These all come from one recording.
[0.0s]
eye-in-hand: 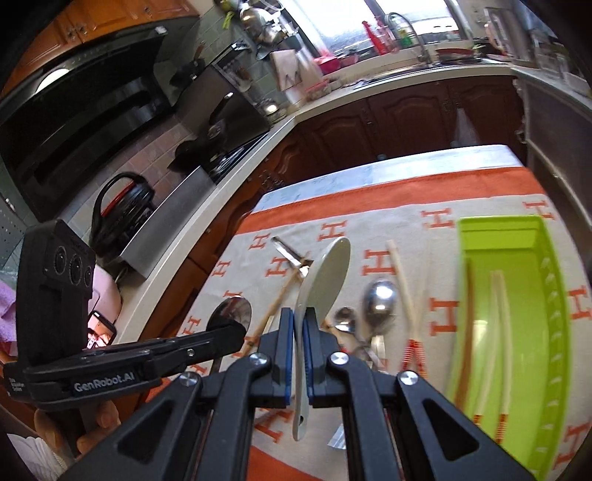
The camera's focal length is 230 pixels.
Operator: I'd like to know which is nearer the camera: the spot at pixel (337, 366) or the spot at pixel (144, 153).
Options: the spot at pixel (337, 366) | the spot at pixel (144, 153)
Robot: the spot at pixel (337, 366)
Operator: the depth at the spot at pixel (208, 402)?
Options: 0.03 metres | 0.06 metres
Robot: 0.06 metres
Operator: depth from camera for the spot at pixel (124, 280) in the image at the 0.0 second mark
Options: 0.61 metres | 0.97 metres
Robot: 0.61 metres
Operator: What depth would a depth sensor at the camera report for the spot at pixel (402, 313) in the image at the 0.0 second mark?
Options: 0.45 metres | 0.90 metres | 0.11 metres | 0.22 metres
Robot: 0.22 metres
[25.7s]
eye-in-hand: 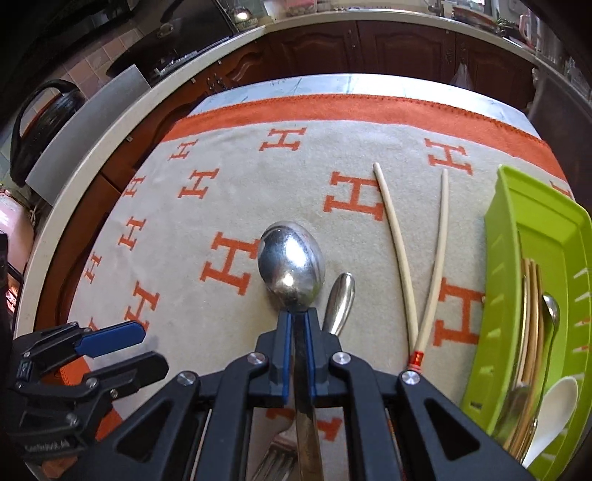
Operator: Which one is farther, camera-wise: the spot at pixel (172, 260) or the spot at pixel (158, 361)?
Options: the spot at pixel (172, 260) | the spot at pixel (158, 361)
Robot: the spot at pixel (172, 260)
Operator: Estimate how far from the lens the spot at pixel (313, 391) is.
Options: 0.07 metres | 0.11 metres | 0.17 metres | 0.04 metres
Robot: 0.07 metres
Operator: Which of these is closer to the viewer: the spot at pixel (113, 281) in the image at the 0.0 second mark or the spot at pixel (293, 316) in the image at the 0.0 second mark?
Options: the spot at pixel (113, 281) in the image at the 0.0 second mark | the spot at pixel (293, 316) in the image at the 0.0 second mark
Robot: the spot at pixel (293, 316) in the image at the 0.0 second mark
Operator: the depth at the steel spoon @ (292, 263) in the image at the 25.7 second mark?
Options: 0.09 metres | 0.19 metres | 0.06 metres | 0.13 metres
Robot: 0.13 metres
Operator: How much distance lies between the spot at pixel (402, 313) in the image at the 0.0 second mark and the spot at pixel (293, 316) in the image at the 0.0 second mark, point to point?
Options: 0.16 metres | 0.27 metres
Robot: 0.16 metres
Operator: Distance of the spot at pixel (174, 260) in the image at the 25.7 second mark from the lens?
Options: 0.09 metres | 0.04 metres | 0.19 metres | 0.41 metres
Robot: 0.19 metres
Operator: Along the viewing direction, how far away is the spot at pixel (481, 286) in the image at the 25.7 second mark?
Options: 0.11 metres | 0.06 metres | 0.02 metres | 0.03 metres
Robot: 0.11 metres
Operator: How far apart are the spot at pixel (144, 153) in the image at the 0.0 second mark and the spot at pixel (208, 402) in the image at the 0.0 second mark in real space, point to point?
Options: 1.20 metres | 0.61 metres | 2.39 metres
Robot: 1.20 metres
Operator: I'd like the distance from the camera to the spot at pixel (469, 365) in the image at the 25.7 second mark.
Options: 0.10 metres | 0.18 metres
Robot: 0.10 metres
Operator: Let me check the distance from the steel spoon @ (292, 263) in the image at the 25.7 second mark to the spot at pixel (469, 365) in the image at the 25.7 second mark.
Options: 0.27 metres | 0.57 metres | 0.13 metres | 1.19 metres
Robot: 0.13 metres
